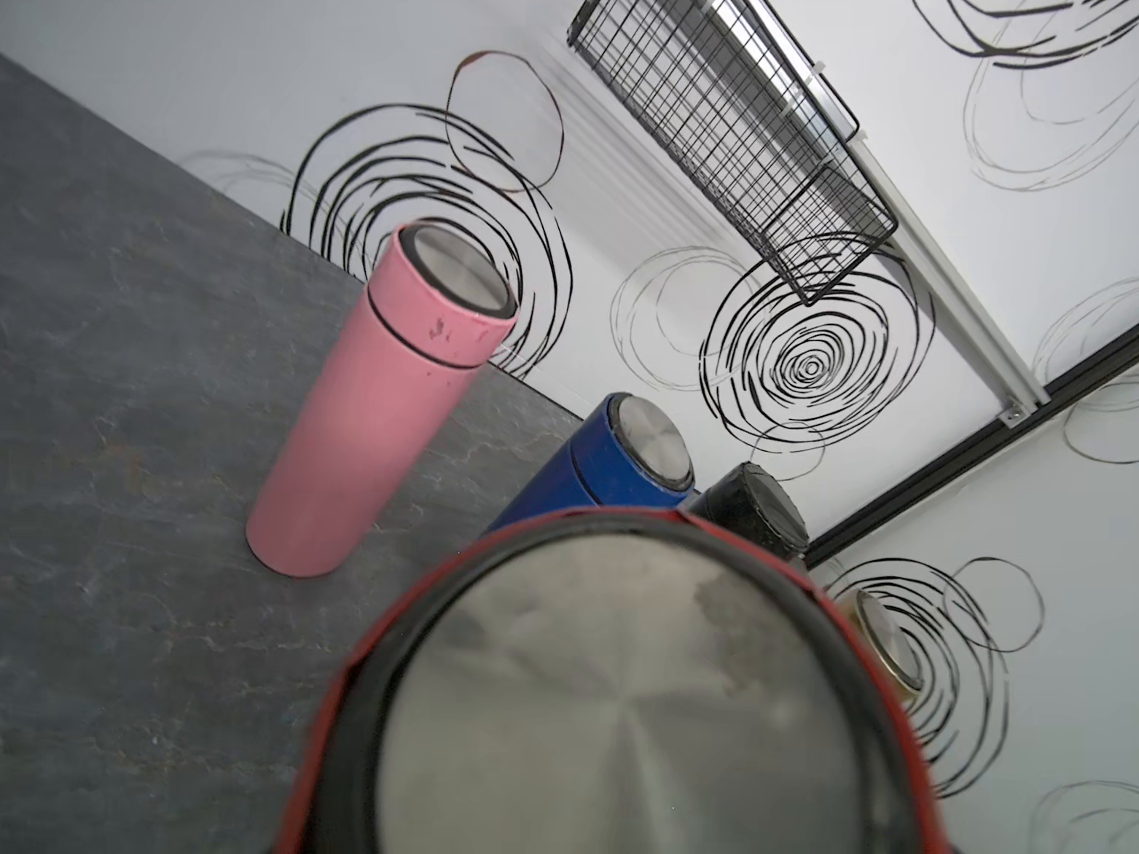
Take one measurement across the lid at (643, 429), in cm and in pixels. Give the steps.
True size ≈ 5.5 cm
Opposite edges: (617, 399), (689, 482)
Size in pixels = √((689 - 617)² + (482 - 399)²) = 110 px
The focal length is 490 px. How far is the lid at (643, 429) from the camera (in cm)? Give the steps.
Distance = focal length · true size / size in pixels = 490 · 5.5 / 110 = 24.5 cm
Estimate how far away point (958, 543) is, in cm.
74.8
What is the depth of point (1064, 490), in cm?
67.5
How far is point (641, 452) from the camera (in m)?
0.24
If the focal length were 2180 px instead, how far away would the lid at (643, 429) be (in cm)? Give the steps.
Distance = focal length · true size / size in pixels = 2180 · 5.5 / 110 = 109.0 cm
